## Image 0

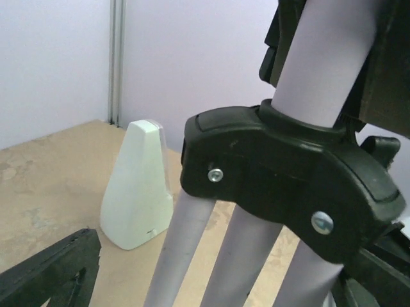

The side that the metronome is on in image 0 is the left.
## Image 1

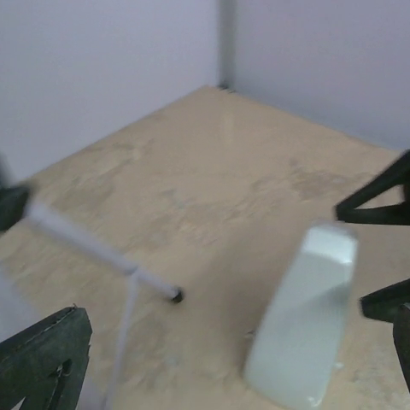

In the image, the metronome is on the right.
